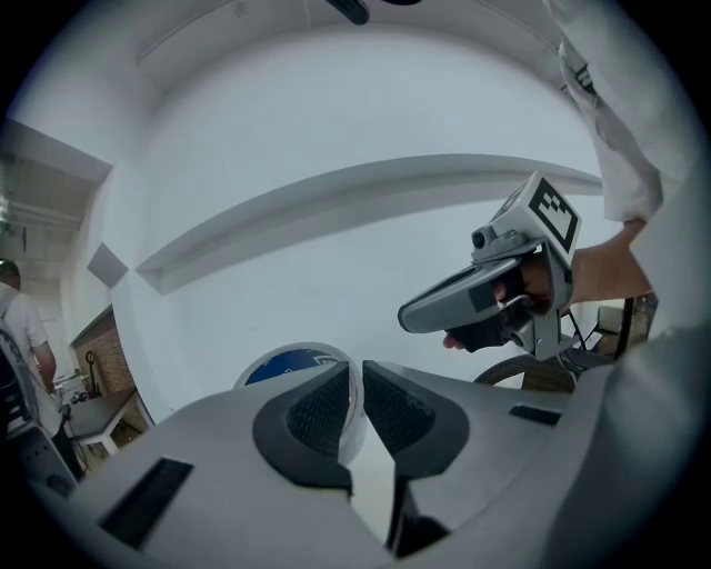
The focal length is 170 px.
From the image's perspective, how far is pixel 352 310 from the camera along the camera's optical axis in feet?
2.113

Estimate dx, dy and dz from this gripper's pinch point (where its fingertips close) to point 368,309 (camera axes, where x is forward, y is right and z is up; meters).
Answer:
(0.535, 0.044, -0.049)

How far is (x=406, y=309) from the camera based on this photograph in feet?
0.433

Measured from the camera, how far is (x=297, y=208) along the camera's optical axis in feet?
2.051

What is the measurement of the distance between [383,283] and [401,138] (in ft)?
1.770

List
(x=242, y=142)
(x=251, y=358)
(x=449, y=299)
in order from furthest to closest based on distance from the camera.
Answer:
(x=251, y=358), (x=242, y=142), (x=449, y=299)

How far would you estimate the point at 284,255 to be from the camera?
0.632 m

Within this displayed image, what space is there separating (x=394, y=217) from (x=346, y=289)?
0.349 metres

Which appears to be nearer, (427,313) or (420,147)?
(427,313)

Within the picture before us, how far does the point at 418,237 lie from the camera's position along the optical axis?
2.106ft

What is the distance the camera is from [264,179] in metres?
0.463

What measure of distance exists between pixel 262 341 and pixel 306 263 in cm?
38.2

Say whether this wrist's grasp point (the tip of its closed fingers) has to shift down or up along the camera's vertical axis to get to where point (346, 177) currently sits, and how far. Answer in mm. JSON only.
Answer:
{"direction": "up", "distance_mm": 422}

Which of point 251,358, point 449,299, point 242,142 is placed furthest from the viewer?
point 251,358

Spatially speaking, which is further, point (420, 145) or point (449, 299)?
point (420, 145)

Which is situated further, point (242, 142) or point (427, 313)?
point (242, 142)

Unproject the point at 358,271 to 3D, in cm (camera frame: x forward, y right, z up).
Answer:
(64.0, 1.3, 4.4)

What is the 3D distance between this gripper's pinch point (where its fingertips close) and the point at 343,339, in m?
0.565

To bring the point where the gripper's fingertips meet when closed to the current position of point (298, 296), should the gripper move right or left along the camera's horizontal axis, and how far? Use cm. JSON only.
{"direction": "left", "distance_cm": 23.0}

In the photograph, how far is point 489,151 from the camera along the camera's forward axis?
1.546 ft

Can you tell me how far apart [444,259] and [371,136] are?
0.546 meters

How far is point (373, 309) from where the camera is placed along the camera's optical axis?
2.118ft

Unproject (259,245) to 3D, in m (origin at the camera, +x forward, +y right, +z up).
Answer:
(0.629, -0.392, 0.158)

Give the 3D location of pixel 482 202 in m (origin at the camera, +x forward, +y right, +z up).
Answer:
(0.645, 0.613, 0.386)

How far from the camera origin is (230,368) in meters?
0.641

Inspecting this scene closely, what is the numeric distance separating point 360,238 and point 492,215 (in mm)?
668

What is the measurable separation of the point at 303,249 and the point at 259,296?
268mm
